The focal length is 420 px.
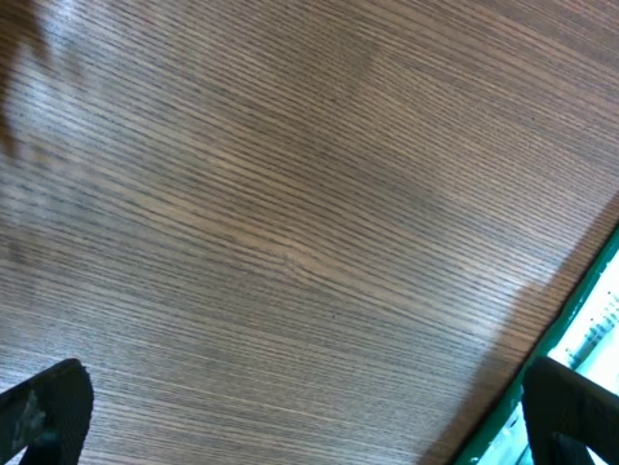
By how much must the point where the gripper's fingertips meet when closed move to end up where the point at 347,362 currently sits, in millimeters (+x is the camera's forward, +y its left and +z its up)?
(91, -18, -24)

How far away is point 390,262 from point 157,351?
0.341 feet

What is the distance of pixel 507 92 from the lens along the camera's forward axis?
0.183 meters

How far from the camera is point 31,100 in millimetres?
148

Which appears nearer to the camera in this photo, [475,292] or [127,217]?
[127,217]

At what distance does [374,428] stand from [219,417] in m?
0.071

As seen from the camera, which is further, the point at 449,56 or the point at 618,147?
the point at 618,147

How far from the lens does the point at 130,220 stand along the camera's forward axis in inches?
6.31

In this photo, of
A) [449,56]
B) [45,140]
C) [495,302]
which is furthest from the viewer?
[495,302]

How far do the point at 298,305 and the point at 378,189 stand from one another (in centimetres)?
6.0

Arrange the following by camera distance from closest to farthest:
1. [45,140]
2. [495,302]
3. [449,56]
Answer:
[45,140], [449,56], [495,302]

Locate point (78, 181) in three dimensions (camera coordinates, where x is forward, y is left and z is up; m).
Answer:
(0.155, 0.086, 0.019)

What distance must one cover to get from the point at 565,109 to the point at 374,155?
3.70 inches

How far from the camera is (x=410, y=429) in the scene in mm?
197

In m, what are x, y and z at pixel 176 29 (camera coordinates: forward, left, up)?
(0.154, 0.049, 0.075)

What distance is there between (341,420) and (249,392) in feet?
0.147

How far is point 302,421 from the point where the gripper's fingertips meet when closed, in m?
0.104

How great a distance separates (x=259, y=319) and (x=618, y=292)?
6.67 inches

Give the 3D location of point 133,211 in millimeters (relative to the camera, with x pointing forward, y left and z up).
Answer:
(160, 67, 8)

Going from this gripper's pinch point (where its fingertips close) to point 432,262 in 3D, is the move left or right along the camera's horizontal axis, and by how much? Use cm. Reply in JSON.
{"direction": "right", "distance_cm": 5.6}

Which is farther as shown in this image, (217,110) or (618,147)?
(618,147)

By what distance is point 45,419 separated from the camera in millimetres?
79

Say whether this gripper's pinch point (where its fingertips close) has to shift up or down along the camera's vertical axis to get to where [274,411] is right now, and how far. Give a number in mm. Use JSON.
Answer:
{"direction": "down", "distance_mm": 44}

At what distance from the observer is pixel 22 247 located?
0.506ft

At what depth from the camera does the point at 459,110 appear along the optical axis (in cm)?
18.0

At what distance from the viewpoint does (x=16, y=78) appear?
14.7 cm

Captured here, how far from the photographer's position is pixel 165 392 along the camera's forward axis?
0.172 m
